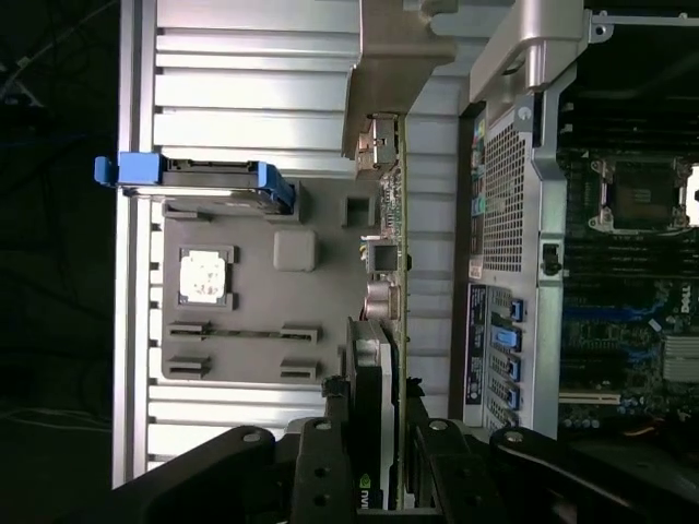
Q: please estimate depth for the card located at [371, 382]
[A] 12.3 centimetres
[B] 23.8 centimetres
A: A
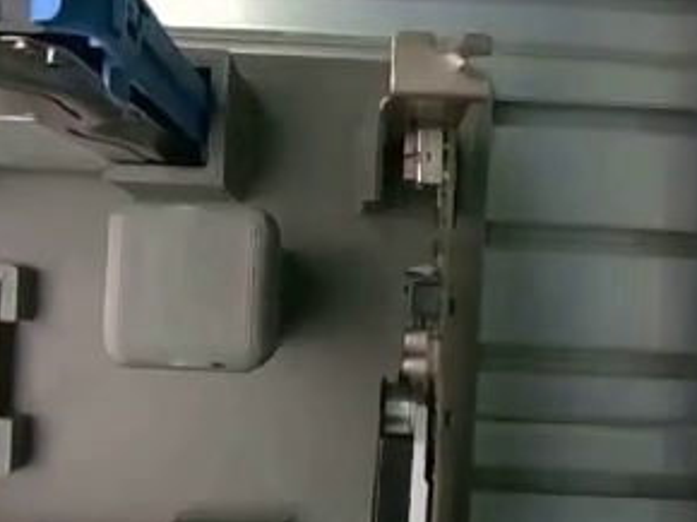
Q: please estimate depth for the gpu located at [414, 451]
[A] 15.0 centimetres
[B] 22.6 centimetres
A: B
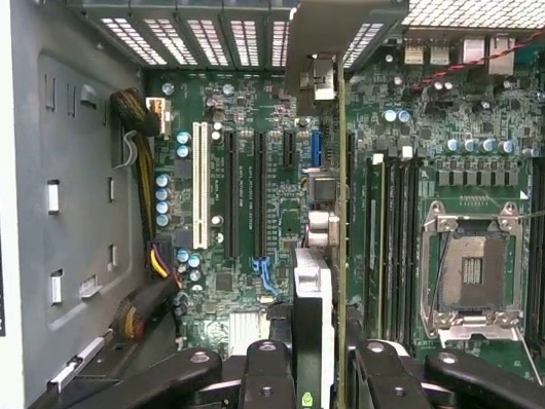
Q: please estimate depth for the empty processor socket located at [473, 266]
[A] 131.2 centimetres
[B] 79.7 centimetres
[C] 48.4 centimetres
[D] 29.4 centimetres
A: D
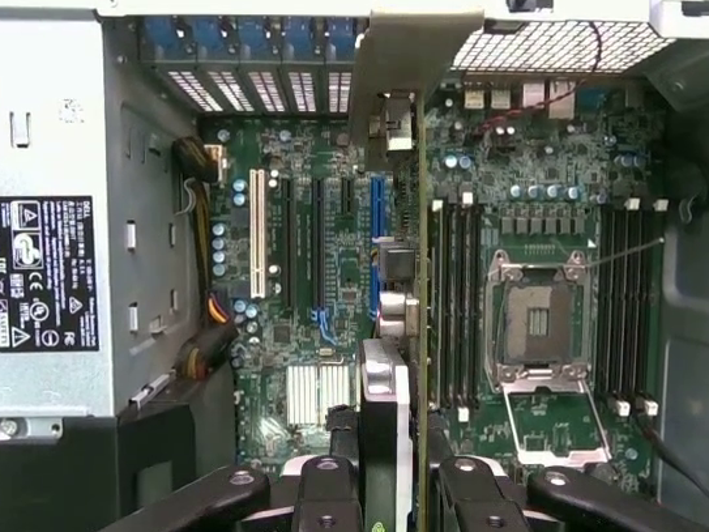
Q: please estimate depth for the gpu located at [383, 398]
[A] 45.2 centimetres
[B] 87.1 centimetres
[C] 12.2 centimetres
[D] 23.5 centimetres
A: C
